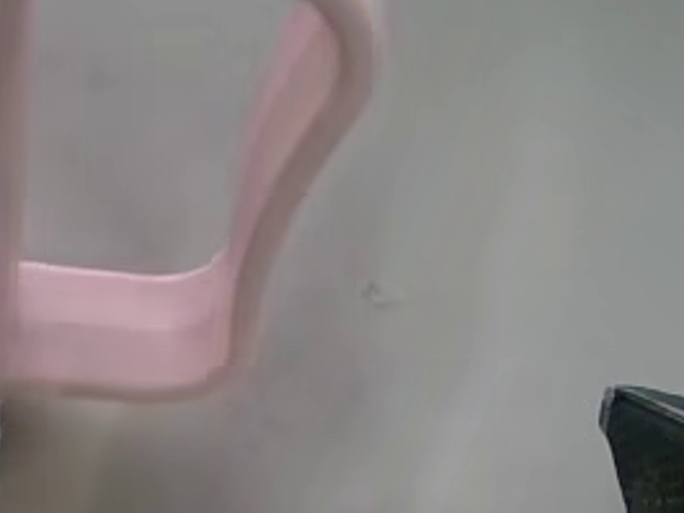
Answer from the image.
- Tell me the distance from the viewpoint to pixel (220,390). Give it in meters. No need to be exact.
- 0.13 m
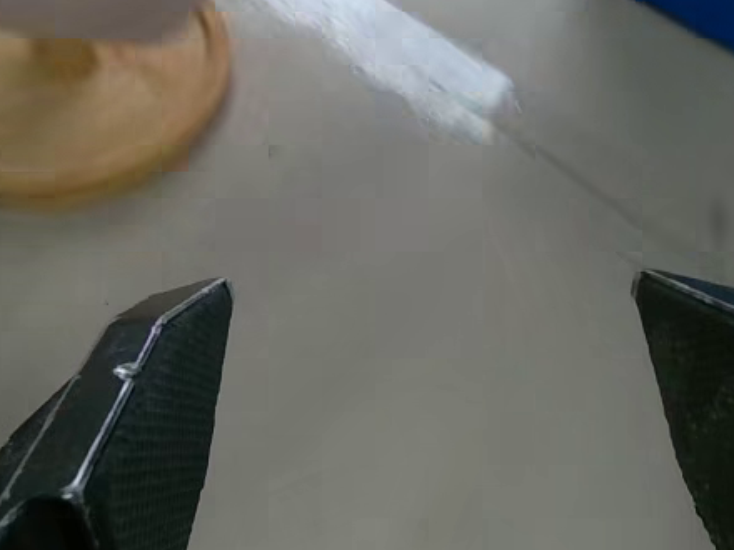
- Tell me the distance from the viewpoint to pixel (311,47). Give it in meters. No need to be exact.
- 0.26 m
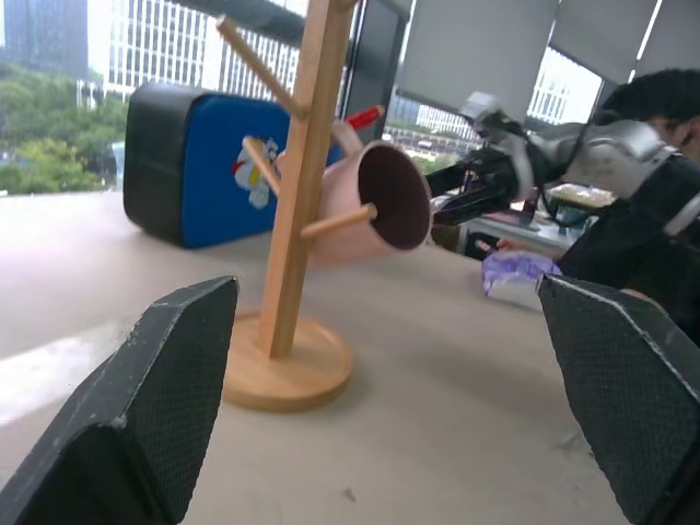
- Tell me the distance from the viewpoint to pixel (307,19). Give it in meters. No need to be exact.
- 0.24 m
